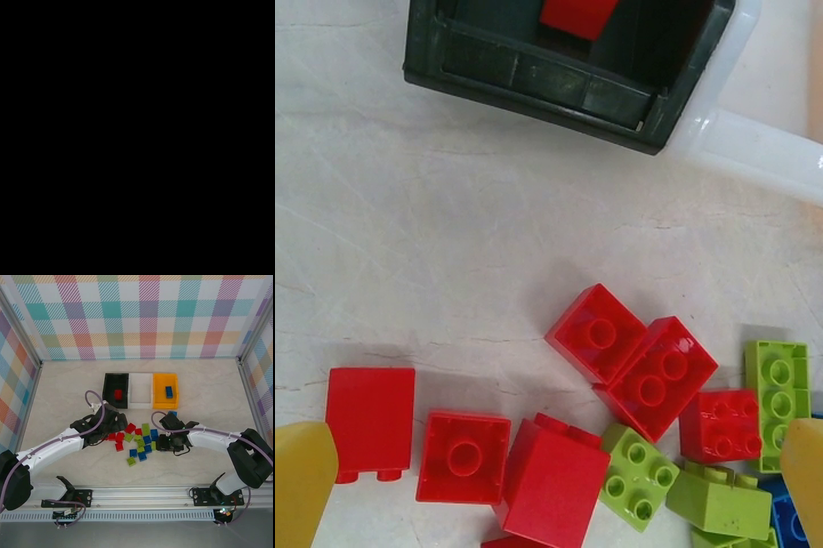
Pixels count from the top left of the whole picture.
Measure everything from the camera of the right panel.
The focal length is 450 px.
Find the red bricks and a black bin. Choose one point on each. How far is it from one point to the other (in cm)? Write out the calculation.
Red bricks: at (464, 458), depth ≈ 17.2 cm
Black bin: at (539, 80), depth ≈ 19.0 cm
Difference in the image plane ≈ 15.6 cm
Depth difference = 19.0 - 17.2 = 1.8 cm
Distance = √(difference in the image plane² + depth difference²) = √(15.6² + 1.8²) = 15.7 cm
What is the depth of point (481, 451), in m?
0.17
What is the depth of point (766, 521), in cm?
18.9
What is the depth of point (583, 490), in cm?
17.1
